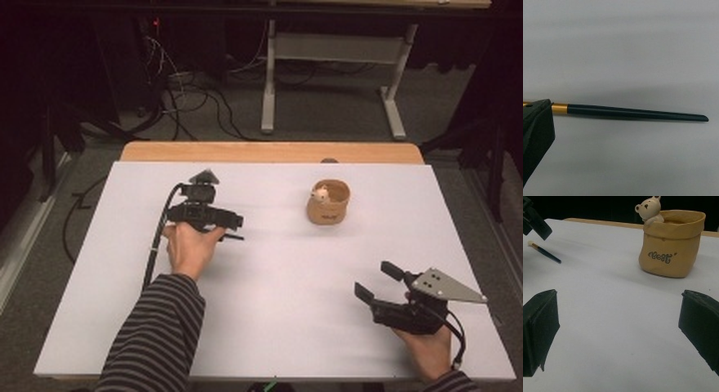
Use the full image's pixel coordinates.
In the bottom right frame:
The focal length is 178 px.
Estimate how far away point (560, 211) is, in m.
1.38
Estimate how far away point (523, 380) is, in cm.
15.5
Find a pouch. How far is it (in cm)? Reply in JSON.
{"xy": [669, 242], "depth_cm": 22.5}
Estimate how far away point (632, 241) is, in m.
0.39
